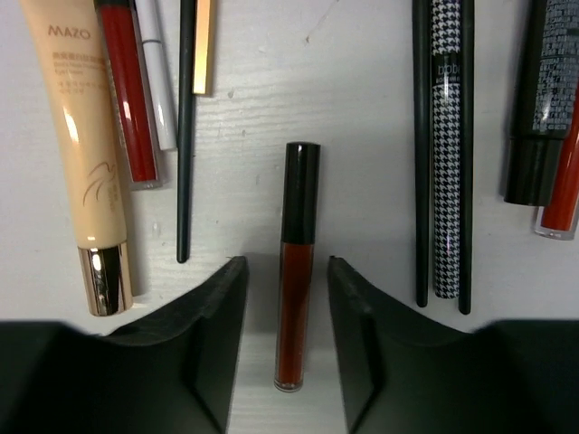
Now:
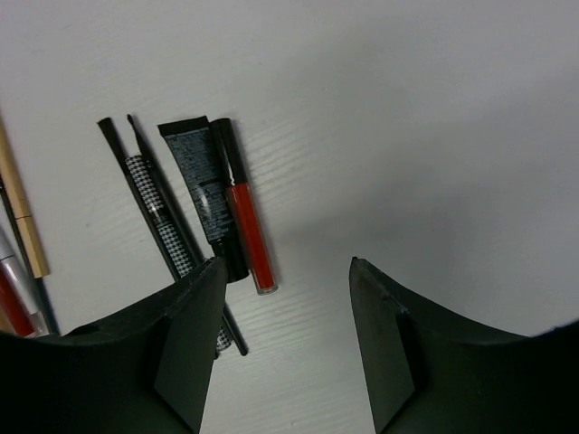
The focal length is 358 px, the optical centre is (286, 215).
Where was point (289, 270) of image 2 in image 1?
out of view
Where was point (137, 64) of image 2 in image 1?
out of view
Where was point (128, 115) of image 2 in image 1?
out of view
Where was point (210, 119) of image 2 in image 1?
out of view
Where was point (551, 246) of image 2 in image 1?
out of view
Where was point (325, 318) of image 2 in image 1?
out of view
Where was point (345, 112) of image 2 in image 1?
out of view
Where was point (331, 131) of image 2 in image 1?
out of view
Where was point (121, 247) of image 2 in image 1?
[349, 94]
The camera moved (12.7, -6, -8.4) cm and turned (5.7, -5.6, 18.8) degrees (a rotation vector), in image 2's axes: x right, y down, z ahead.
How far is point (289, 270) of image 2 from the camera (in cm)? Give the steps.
Match in image 1: out of view, so can't triangulate
Depth by eye ≈ 21.4 cm
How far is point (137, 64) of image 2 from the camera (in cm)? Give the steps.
Match in image 1: out of view, so can't triangulate
Depth by eye ≈ 20.9 cm
